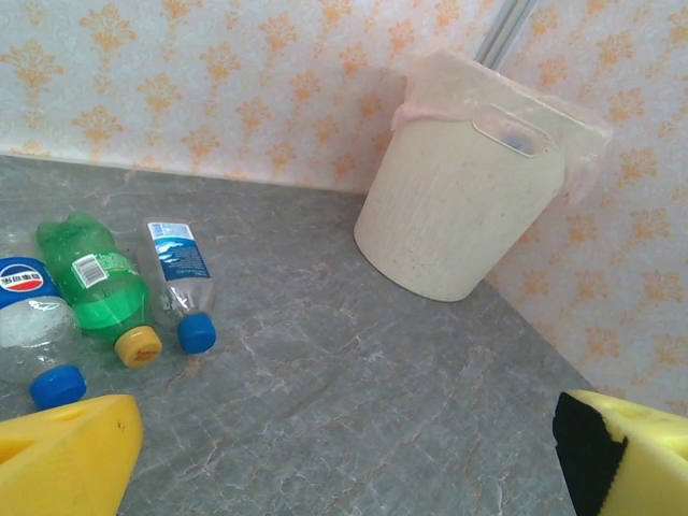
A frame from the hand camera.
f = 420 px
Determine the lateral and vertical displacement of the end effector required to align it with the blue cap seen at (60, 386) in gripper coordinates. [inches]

left by 7.5; down by 5.0

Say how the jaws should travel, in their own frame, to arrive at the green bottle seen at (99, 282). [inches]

left by 7.6; down by 3.4; forward by 8.5

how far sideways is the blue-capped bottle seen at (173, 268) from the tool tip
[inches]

left by 6.1

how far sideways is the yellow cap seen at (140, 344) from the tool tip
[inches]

left by 6.1

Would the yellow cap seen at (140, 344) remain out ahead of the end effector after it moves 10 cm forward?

yes

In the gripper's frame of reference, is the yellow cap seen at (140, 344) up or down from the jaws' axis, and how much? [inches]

down by 4.9

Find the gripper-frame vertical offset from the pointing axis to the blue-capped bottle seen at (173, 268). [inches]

down by 4.0

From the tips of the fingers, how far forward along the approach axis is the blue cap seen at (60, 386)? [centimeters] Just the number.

14.3

